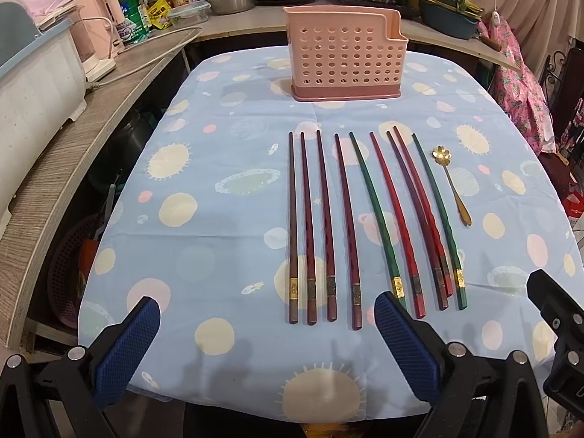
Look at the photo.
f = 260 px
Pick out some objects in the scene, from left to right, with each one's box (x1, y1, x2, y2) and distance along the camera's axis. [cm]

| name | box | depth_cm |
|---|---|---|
| clear plastic container | [167, 0, 211, 28] | 64.4 |
| pink plastic basket | [284, 5, 408, 101] | 31.0 |
| red chopstick | [288, 132, 299, 324] | 21.5 |
| red chopstick | [301, 132, 317, 325] | 20.7 |
| red chopstick | [317, 130, 337, 322] | 22.1 |
| red chopstick | [335, 134, 362, 330] | 20.2 |
| green chopstick | [349, 132, 406, 309] | 20.3 |
| red chopstick | [370, 132, 426, 319] | 21.5 |
| red chopstick | [387, 131, 448, 310] | 19.5 |
| green chopstick | [412, 133, 468, 310] | 18.6 |
| gold spoon | [432, 146, 472, 226] | 28.2 |

